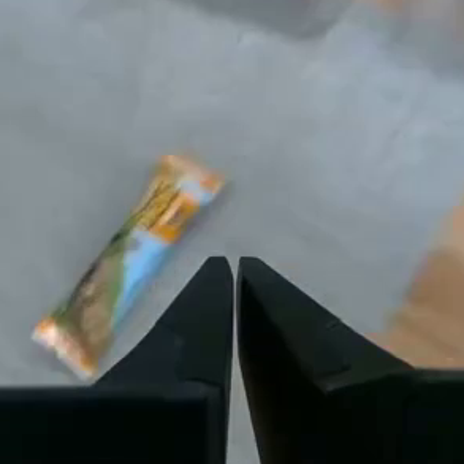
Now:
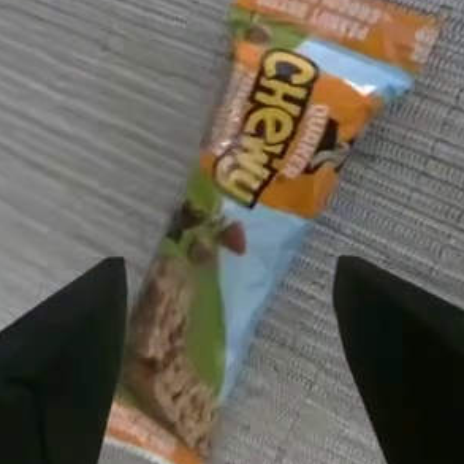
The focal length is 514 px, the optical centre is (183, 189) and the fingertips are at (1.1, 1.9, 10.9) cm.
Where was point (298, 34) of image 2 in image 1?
[179, 176]
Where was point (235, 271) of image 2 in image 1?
[133, 258]
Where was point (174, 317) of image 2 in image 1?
[100, 278]
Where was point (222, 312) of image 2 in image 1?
[120, 277]
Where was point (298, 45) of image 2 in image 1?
[178, 179]
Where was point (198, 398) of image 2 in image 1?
[101, 320]
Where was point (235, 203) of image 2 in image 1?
[139, 230]
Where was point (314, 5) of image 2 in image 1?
[183, 163]
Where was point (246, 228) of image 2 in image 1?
[141, 241]
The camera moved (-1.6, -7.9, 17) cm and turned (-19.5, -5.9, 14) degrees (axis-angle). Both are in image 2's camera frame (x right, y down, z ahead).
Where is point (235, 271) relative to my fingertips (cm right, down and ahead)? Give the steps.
Match in image 1: (133, 258)
Lens distortion: small
Without the rotation = (133, 258) rotated by (19.5, 5.9, -14) degrees = (183, 86)
Disparity in y = 86 − 271 = -185 px
Pixels from centre = 86 − 189 = -103 px
Depth = (focal length × move down − pixels from centre × move ahead) ÷ disparity = (514 × (-7.9) − (-103) × 17) ÷ (-185) = (-4060.6 − (-1751)) ÷ (-185) = -2309.6 ÷ (-185) = 12.5 cm
Right of the camera = (x − centre x) × depth ÷ focal length = (235 − 183) × 12.5 ÷ 514 = 1.3 cm
Down from the camera = (y − centre y) × depth ÷ focal length = (271 − 189) × 12.5 ÷ 514 = 2.0 cm
Offset = (right, down, depth) − fingertips = (1.3, 2.0, 12.5) − (1.1, 1.9, 10.9) = (0.2, 0.1, 1.6) cm
If I closed now, would that point be between the fingertips? maybe
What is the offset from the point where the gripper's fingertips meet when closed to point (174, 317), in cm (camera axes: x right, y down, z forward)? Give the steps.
Match in image 1: (100, 278)
Lens distortion: small
Without the rotation = (100, 278) rotated by (19.5, 5.9, -14) degrees = (156, 114)
Disparity in y = 114 − 317 = -203 px
Pixels from centre = 114 − 189 = -75 px
Depth = (focal length × move down − pixels from centre × move ahead) ÷ disparity = (514 × (-7.9) − (-75) × 17) ÷ (-203) = (-4060.6 − (-1275)) ÷ (-203) = -2785.6 ÷ (-203) = 13.7 cm
Right of the camera = (x − centre x) × depth ÷ focal length = (174 − 183) × 13.7 ÷ 514 = -0.2 cm
Down from the camera = (y − centre y) × depth ÷ focal length = (317 − 189) × 13.7 ÷ 514 = 3.4 cm
Offset = (right, down, depth) − fingertips = (-0.2, 3.4, 13.7) − (1.1, 1.9, 10.9) = (-1.3, 1.5, 2.8) cm
If I closed now, would that point be between the fingertips? no
